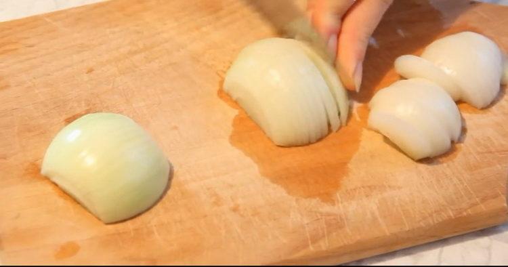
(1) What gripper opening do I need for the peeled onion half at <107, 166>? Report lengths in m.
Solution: 0.068
